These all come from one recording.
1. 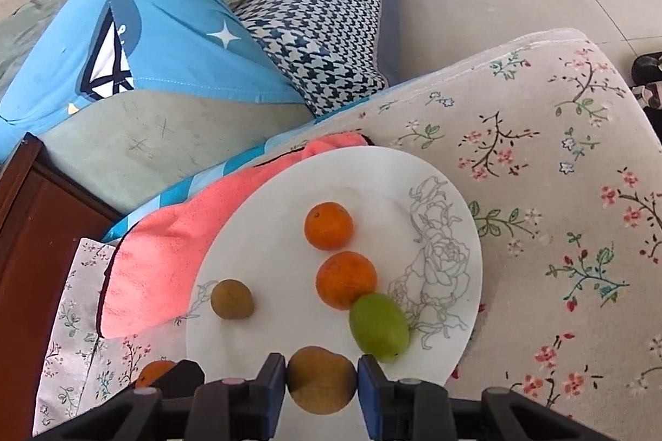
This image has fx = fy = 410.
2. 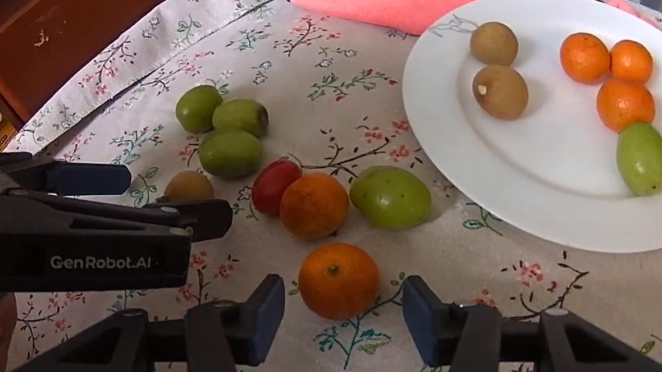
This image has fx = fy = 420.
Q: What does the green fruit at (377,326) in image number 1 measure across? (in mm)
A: 28
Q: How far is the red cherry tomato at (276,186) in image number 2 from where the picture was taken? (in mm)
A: 203
